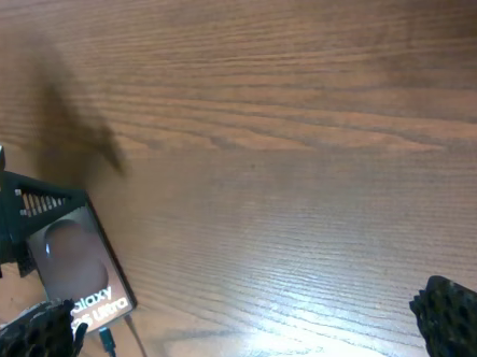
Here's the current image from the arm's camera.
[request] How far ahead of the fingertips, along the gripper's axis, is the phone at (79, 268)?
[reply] Roughly 256 mm.
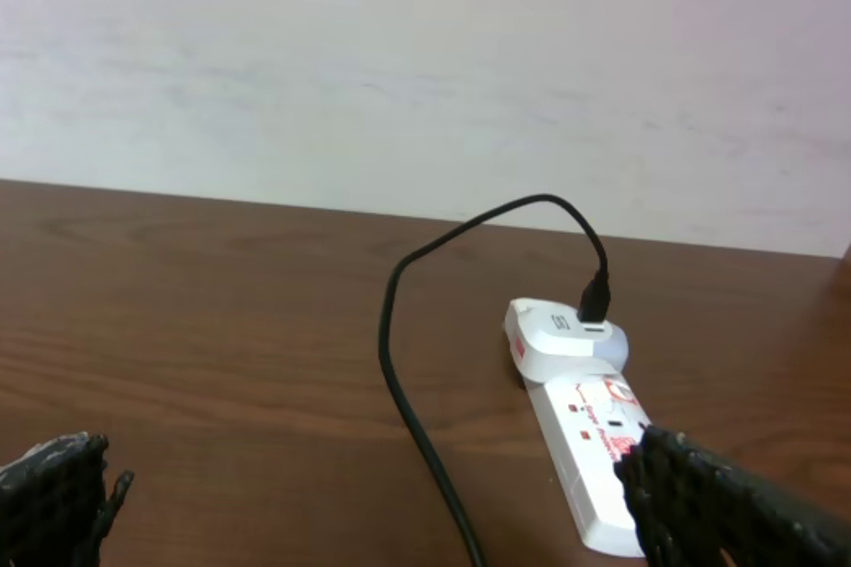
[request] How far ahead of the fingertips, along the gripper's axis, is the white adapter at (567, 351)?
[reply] Roughly 213 mm.
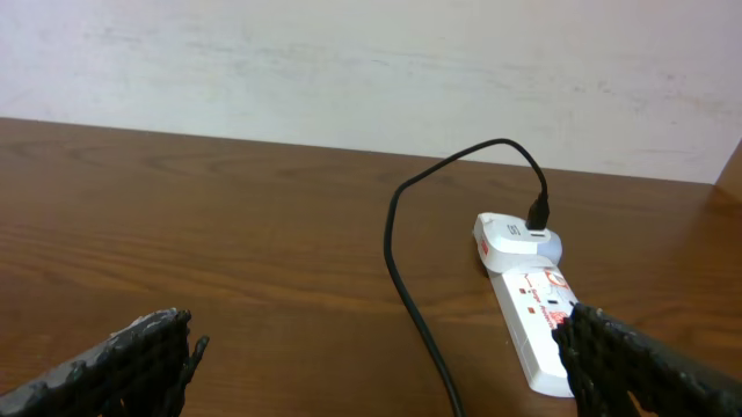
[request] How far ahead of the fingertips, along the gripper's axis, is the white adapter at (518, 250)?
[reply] Roughly 213 mm.
